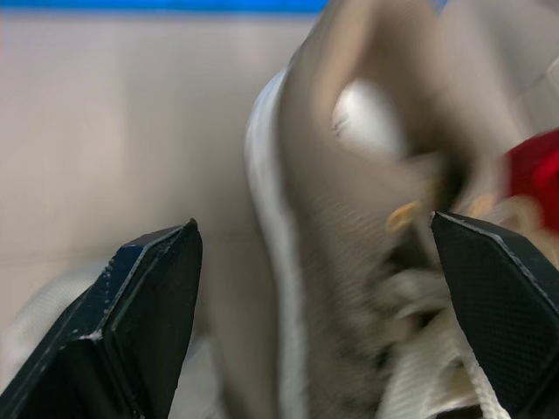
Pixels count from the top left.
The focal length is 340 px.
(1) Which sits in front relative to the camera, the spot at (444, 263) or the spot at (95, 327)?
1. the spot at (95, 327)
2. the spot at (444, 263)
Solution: 1
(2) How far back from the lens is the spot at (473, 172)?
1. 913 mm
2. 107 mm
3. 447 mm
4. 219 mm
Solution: 2
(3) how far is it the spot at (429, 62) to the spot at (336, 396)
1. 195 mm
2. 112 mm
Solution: 2
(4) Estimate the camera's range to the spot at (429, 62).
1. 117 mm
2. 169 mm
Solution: 1
